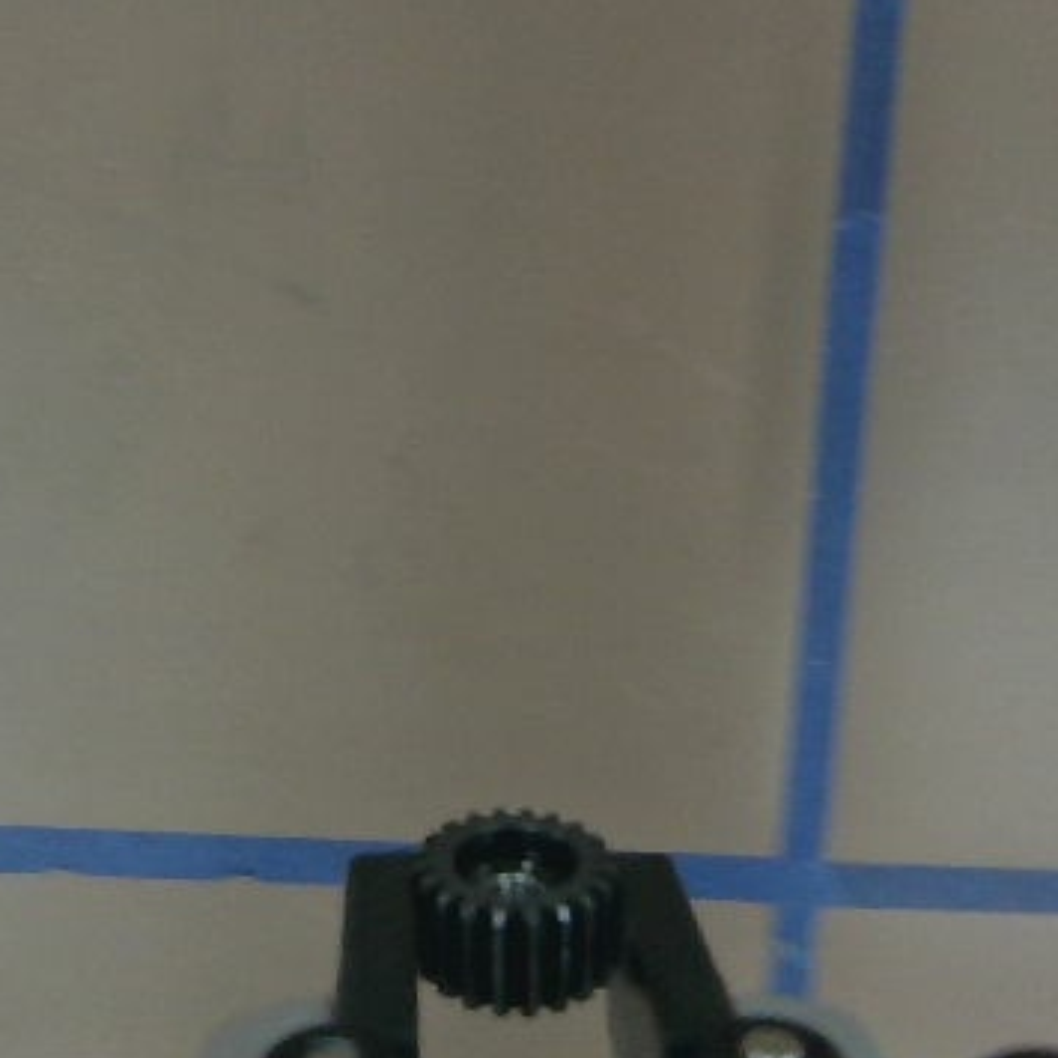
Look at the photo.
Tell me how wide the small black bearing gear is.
0.8 inches

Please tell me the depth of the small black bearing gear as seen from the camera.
5.5 inches

